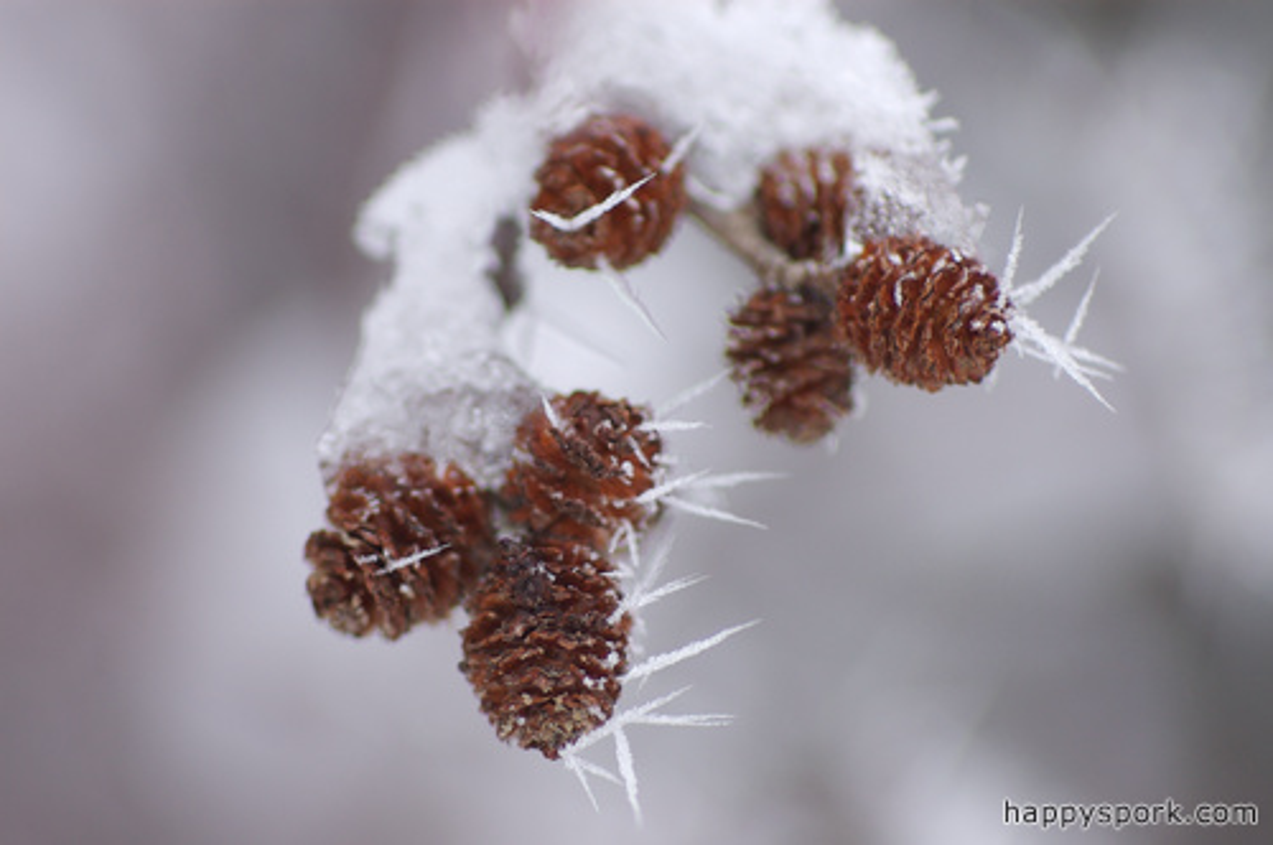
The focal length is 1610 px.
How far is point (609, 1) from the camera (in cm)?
13.0
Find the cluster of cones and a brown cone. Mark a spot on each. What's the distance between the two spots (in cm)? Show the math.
Cluster of cones: pixel (785, 319), depth ≈ 11.7 cm
Brown cone: pixel (546, 645), depth ≈ 10.4 cm
Offset across the image ≈ 2.8 cm
Depth offset = 11.7 - 10.4 = 1.3 cm
Total distance = sqrt(offset across the image^2 + depth offset^2) = sqrt(2.8^2 + 1.3^2) = 3.1 cm
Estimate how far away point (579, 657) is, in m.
0.104
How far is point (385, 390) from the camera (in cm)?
11.9
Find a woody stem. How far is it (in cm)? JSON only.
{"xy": [759, 248], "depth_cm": 12.4}
